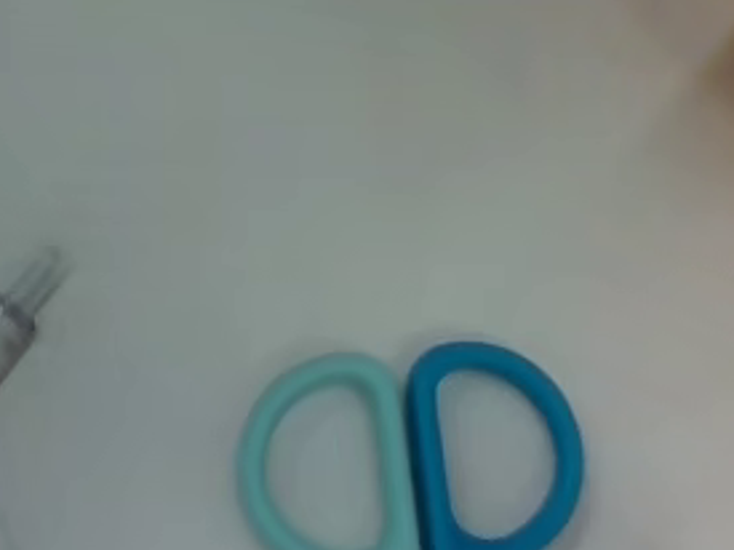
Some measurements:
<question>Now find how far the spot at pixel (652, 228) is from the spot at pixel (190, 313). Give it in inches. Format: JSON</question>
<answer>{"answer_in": 3}</answer>
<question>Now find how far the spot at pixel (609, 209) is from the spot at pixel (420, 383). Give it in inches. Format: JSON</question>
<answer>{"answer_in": 2}</answer>
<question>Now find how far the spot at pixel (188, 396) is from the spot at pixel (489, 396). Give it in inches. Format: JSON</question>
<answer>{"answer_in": 2}</answer>
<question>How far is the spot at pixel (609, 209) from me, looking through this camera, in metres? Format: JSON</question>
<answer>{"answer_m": 0.27}</answer>
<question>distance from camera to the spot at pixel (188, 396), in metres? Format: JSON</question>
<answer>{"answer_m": 0.25}</answer>
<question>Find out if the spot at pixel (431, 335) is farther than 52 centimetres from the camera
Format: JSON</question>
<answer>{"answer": false}</answer>
